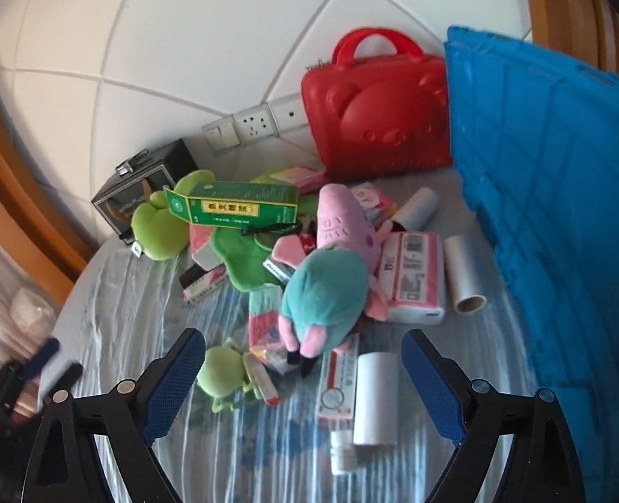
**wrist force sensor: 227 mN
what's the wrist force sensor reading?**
The wrist force sensor reads 227 mN.

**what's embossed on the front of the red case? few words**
a bear face

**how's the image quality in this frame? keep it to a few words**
a bit soft and hazy

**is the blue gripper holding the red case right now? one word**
No

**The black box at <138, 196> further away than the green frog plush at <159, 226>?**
yes

